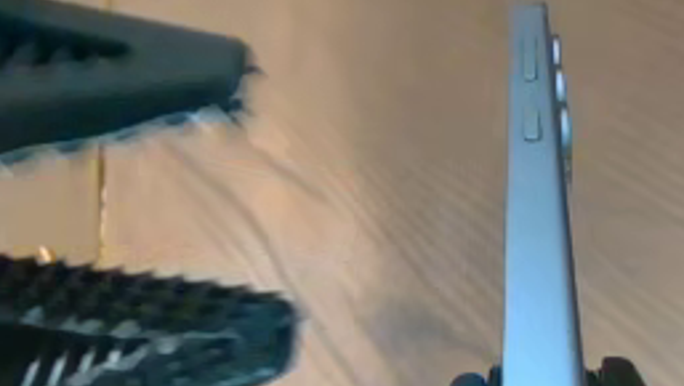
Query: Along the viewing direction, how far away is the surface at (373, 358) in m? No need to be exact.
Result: 0.40 m.
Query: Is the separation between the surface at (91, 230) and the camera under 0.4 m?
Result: No.
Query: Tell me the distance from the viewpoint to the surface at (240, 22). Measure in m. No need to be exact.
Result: 0.51 m.
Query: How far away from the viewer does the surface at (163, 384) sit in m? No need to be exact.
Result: 0.15 m.
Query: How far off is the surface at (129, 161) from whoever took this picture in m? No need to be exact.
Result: 0.75 m.
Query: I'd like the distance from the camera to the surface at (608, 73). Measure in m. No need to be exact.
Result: 0.25 m.
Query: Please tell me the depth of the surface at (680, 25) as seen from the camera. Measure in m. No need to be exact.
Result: 0.22 m.
